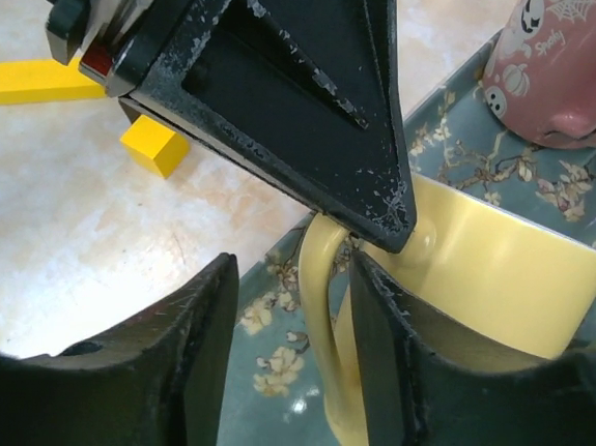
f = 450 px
- How far does the arm still need to advance before the fingertips are even with the teal floral tray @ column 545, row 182? Use cm. No need to be exact. Say it as you would aloud.
- ten centimetres
- The yellow mug @ column 511, row 277 sits on which side of the fingers, left or right?
- right
- Relative to the gripper, is the teal floral tray on the left?
- no
